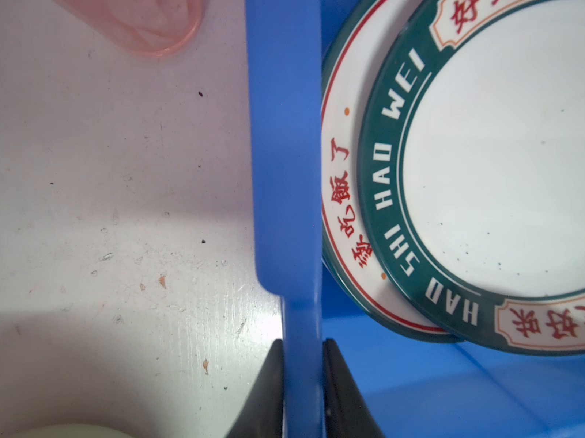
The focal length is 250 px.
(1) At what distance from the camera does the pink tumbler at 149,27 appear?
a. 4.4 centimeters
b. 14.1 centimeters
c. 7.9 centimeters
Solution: b
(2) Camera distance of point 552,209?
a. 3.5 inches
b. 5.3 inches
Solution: b
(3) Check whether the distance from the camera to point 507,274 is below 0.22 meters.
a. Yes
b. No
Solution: a
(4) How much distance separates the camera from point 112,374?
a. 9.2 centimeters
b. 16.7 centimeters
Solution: b
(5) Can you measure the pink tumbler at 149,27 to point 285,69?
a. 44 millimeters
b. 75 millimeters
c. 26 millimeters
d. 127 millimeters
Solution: d
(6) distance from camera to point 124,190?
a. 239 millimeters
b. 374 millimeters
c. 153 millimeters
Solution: c
